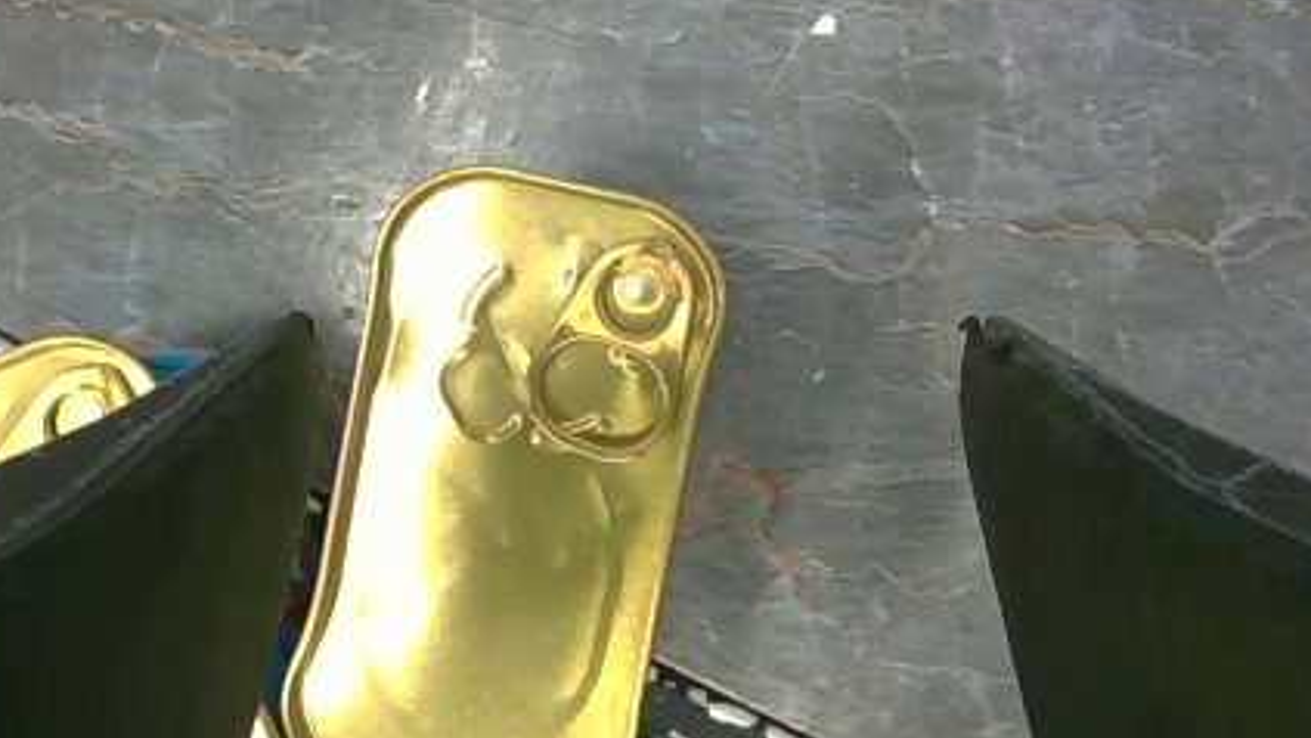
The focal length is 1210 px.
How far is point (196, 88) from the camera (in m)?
0.243
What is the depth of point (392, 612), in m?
0.187
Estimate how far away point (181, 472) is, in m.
0.105
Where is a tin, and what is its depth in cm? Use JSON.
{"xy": [543, 314], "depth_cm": 18.7}
